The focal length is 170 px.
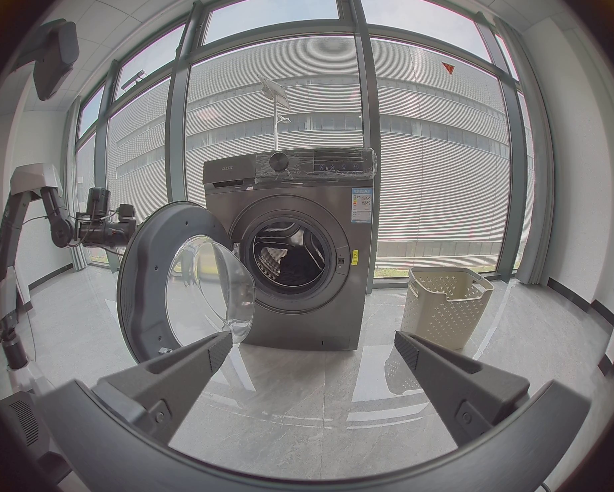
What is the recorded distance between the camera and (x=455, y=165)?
0.94 metres

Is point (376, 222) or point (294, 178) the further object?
point (376, 222)

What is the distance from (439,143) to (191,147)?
1.87m

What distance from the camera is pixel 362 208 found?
53.1cm

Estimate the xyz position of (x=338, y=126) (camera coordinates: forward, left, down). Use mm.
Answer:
(1020, -213, -809)

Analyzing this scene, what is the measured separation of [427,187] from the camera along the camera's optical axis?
101.6cm

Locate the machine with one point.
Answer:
(296, 249)

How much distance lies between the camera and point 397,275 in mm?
1249

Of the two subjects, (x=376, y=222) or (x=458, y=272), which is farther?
(x=376, y=222)

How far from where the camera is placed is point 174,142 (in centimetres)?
103.4

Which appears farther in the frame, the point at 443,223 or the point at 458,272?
the point at 443,223

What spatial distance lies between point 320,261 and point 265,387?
55.1 cm

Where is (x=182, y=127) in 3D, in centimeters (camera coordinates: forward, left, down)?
(106.6, 102.9, -96.9)

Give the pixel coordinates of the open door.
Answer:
(168, 283)

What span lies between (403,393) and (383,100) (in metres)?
1.53

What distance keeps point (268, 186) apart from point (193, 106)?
1348 mm

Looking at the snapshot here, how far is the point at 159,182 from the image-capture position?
1236 mm

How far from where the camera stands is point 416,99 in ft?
2.69

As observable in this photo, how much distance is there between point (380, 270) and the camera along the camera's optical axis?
1.24m
